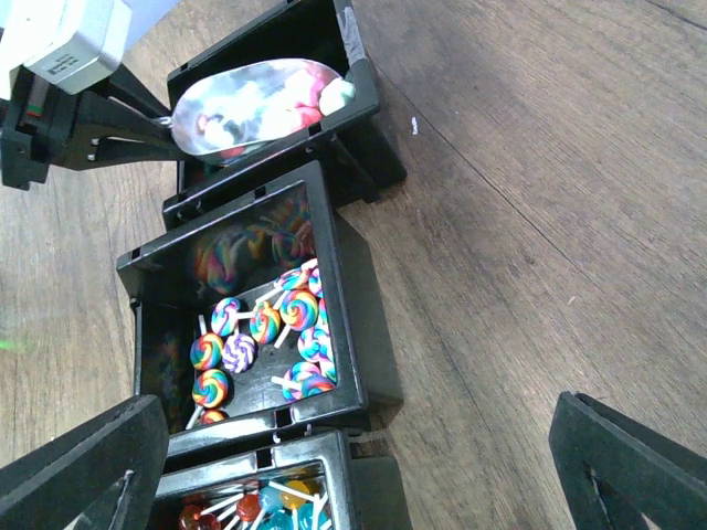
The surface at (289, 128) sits 25.0 cm from the camera.
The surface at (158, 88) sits 46.2 cm from the camera.
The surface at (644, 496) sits 6.6 cm from the camera.
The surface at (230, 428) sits 18.0 cm from the camera.
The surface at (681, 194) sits 20.7 cm from the camera.
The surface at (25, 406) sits 37.6 cm from the camera.
